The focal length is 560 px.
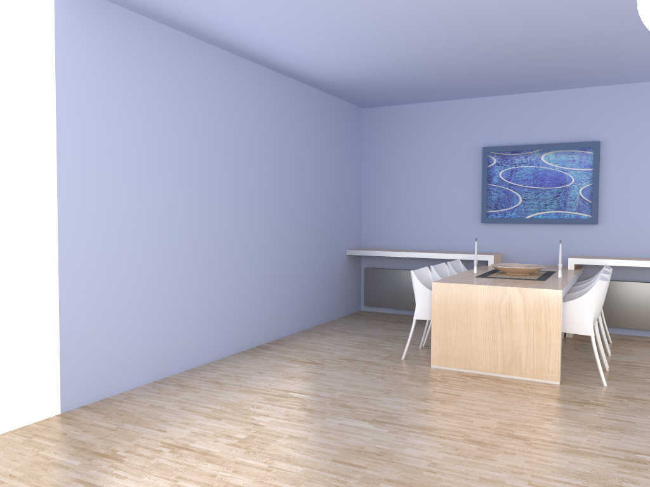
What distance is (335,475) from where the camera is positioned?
272 centimetres

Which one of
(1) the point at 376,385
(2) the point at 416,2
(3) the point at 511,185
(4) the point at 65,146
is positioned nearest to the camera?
(4) the point at 65,146

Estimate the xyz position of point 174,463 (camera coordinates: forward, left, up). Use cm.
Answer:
(284, 76, -111)

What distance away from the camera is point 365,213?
24.6 feet

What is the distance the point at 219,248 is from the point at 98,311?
1326mm

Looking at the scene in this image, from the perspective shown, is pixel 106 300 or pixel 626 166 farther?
pixel 626 166

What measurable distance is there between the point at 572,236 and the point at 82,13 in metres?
5.29

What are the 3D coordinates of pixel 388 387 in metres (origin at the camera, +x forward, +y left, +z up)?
(4.16, -0.47, -1.06)

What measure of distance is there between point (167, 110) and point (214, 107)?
22.5 inches

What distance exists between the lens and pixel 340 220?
6.96m

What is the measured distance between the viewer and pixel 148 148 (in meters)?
4.14

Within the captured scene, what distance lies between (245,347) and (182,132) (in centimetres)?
206

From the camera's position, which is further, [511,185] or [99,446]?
[511,185]

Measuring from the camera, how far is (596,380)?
435 centimetres

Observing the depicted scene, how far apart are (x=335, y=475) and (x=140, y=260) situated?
220 centimetres

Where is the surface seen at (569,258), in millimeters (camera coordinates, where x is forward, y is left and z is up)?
(5911, -2563, -157)

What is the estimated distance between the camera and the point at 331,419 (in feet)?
11.4

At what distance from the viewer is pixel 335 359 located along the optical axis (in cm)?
494

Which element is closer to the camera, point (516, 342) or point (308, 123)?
point (516, 342)

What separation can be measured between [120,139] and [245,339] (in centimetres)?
223

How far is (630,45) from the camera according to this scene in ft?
15.4

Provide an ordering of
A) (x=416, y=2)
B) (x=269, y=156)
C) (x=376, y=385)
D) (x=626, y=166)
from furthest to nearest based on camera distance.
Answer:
1. (x=626, y=166)
2. (x=269, y=156)
3. (x=376, y=385)
4. (x=416, y=2)

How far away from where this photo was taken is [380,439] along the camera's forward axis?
3.18 metres
